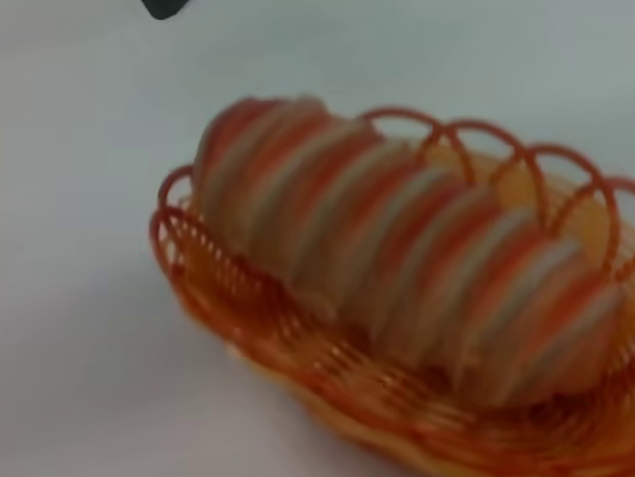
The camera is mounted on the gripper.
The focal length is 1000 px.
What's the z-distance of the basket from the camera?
The photo places the basket at a depth of 26.0 cm.
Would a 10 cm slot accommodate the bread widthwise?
Yes
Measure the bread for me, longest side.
A ruler laid along the bread would read about 15.1 cm.
